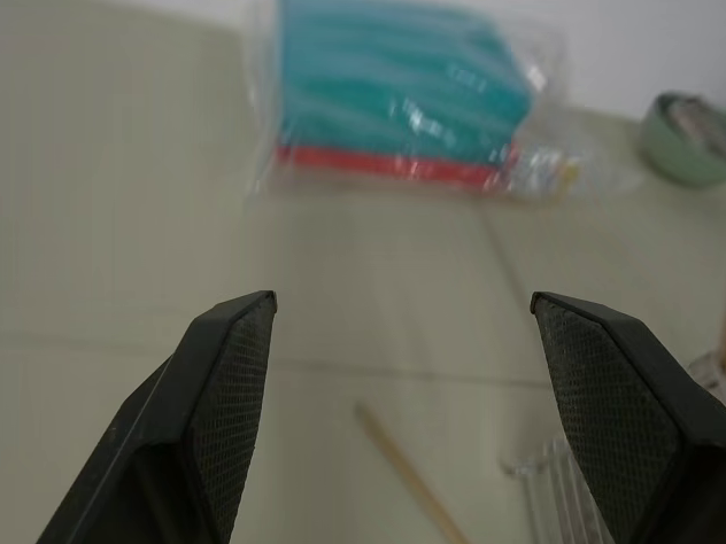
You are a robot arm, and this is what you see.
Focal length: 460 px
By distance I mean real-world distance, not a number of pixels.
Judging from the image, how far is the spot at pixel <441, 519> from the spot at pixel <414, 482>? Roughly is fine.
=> 22 mm
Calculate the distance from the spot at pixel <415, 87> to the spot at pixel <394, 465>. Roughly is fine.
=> 285 mm
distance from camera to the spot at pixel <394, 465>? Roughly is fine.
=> 247 mm
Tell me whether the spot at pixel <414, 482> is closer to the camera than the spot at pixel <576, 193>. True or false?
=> true
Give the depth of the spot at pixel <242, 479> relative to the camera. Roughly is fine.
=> 78 mm
